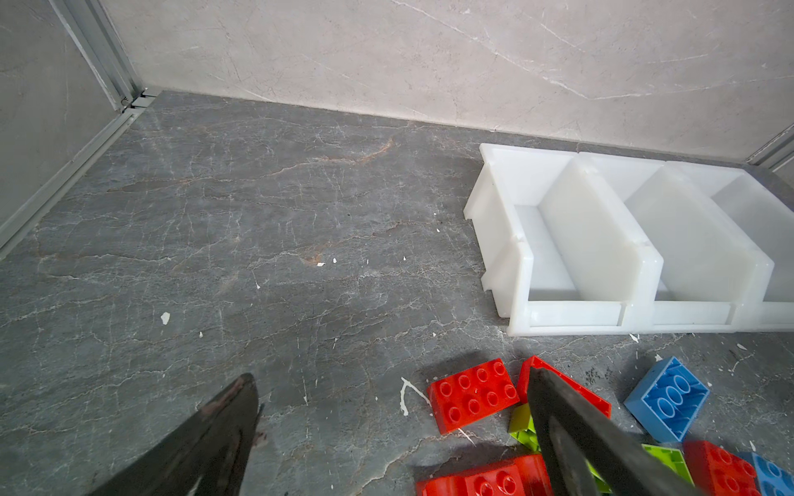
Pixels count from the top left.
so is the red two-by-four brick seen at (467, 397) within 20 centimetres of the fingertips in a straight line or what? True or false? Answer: true
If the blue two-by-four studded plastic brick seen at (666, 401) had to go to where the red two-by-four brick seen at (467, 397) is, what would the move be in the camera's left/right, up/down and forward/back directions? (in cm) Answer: left 16.8, up 1.5 and back 2.0
